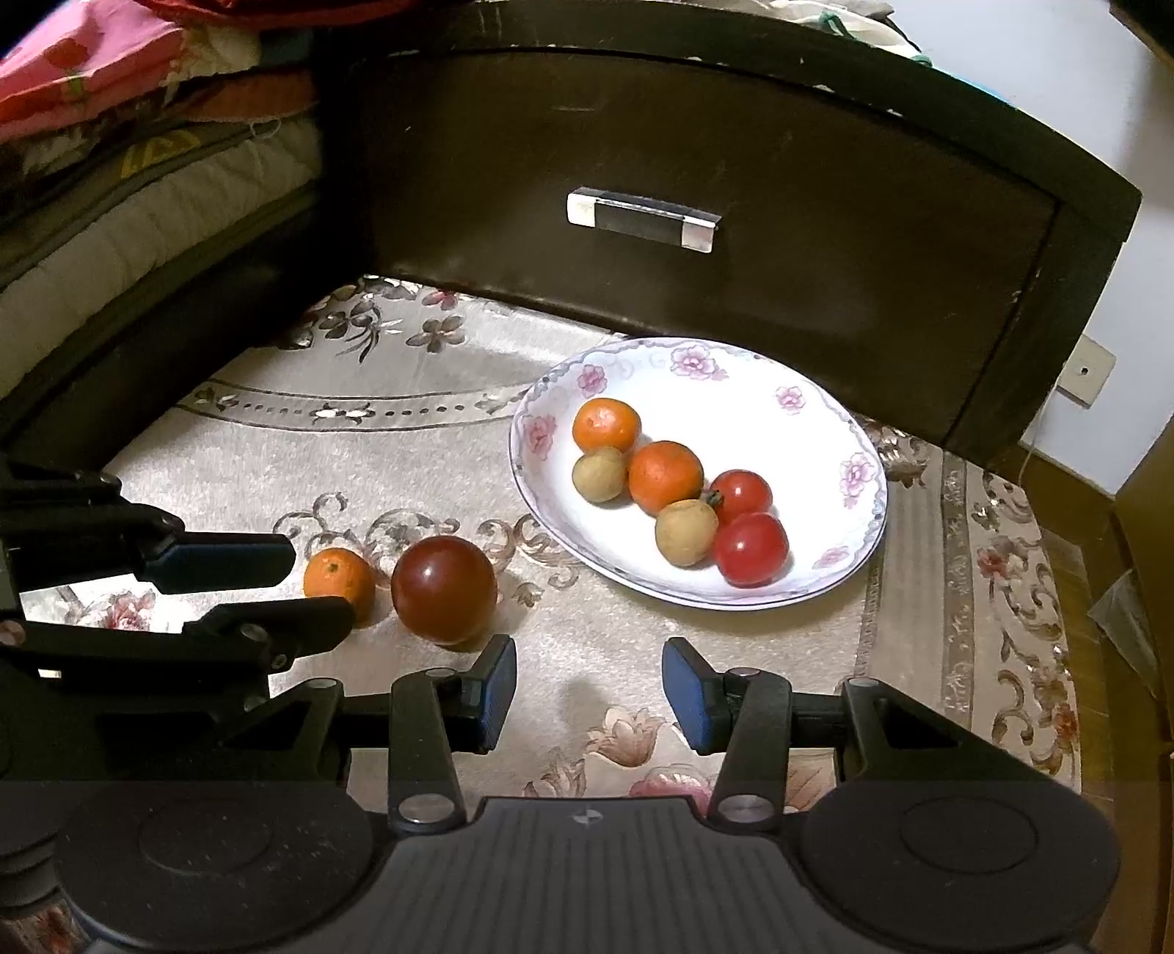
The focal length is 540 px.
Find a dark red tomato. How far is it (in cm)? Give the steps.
Position in the image: (752, 548)
Edges: (736, 518), (767, 581)
Size in pixels = √((767 - 736)² + (581 - 518)²) = 70 px
Actual size ≈ 2.9 cm
Depth = focal length × actual size / size in pixels = 540 × 2.9 / 70 = 22.4 cm
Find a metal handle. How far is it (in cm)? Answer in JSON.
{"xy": [670, 223], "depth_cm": 27.2}
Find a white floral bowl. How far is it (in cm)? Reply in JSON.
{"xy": [735, 405], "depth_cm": 30.2}
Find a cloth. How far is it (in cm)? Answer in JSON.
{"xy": [360, 432], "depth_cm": 28.9}
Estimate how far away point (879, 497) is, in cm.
23.1
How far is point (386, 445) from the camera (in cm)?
28.3
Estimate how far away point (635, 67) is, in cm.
22.2
